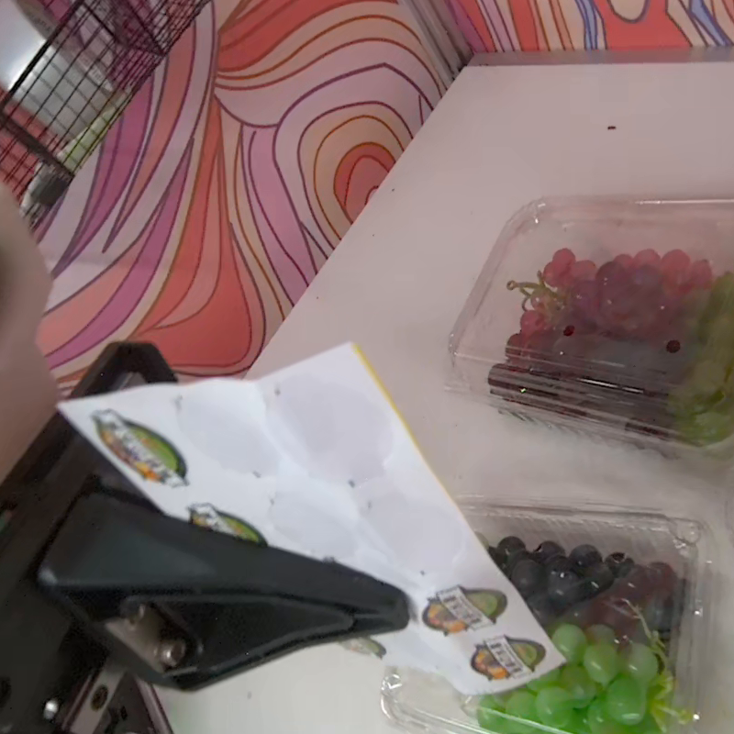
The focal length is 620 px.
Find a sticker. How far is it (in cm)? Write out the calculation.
Location: (461, 609)
Edges: (422, 616), (506, 600)
Size in pixels = √((506 − 422)² + (616 − 600)²) = 86 px
Physical size ≈ 2.0 cm
Depth = focal length × physical size / size in pixels = 620 × 2.0 / 86 = 14.4 cm
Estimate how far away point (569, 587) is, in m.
0.342
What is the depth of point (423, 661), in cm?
16.7
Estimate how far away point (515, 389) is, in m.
0.424
